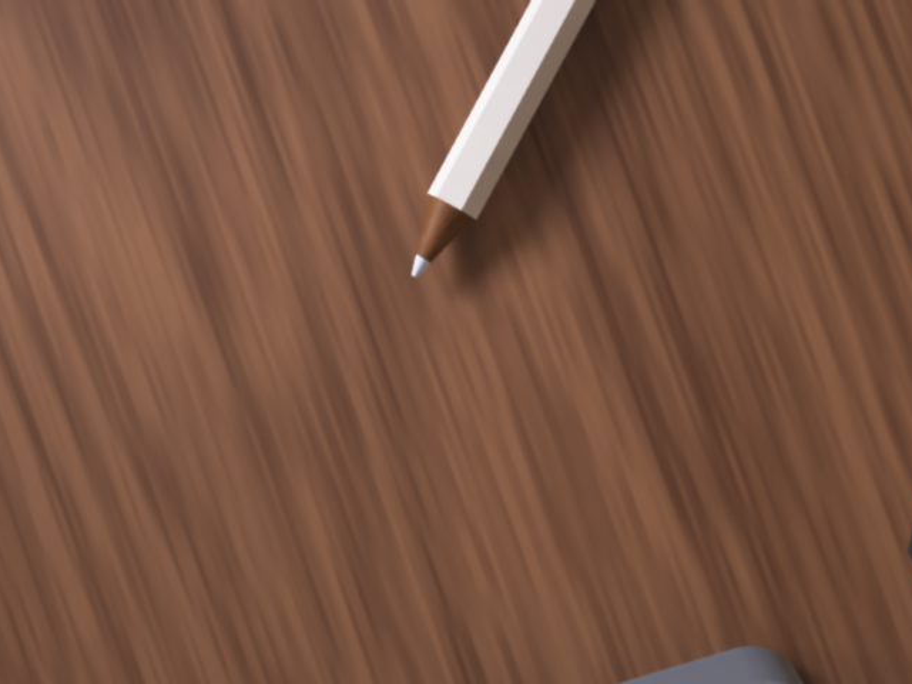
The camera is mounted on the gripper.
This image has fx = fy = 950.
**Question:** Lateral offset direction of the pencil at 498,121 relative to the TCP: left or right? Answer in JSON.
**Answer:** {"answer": "right"}

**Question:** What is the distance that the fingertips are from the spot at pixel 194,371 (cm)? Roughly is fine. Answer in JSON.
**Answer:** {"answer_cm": 11}

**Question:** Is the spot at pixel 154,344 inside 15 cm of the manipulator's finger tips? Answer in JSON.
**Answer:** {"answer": true}

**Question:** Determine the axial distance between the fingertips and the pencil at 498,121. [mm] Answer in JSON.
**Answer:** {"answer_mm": 103}

